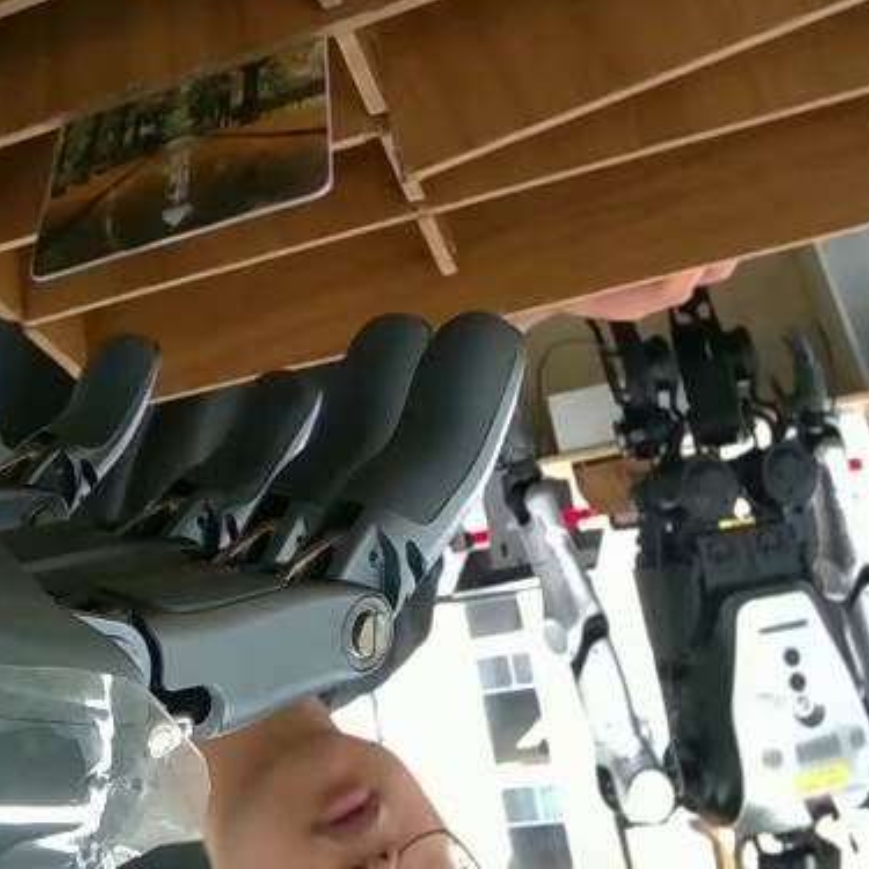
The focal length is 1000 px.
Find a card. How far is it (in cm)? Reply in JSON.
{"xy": [181, 158], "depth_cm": 17.0}
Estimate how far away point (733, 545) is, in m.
1.87
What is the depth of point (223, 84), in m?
0.18
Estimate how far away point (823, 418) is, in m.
2.11
